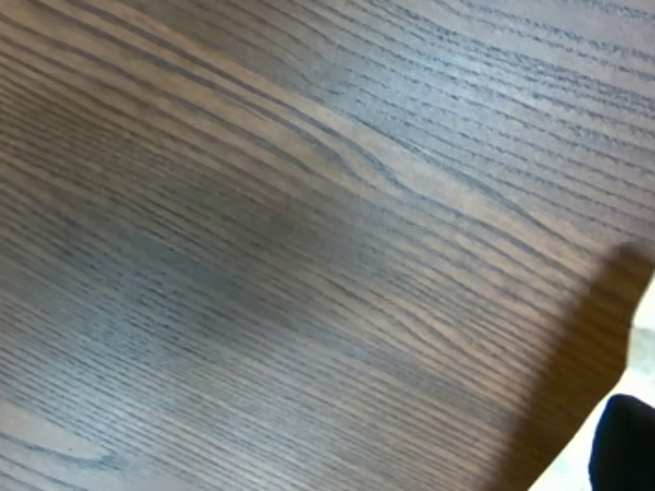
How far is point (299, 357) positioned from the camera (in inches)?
9.22

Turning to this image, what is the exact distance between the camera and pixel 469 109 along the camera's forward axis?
21.6 cm

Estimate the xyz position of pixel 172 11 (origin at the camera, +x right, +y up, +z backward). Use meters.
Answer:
(-0.053, 0.080, -0.196)

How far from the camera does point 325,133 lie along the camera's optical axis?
0.699 ft

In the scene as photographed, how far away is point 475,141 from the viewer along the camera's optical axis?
22.0 centimetres

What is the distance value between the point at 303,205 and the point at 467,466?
0.413 ft

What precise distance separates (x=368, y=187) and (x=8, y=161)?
0.131m

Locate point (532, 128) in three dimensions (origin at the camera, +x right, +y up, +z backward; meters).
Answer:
(0.071, 0.041, -0.221)

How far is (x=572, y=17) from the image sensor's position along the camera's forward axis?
0.695 feet

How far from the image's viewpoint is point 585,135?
223 mm

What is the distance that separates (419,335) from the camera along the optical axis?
23.7 cm

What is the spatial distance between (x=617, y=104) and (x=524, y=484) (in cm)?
15.2

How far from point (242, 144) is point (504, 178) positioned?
0.309 feet

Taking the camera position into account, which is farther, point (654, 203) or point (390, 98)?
point (654, 203)

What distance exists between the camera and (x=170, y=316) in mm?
225

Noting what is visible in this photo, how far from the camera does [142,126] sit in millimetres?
205

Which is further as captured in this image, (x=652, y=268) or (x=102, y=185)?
(x=652, y=268)

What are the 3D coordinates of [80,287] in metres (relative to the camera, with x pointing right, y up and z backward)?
(-0.094, -0.016, -0.218)

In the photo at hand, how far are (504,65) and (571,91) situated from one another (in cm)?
2.5

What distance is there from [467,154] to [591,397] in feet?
0.351
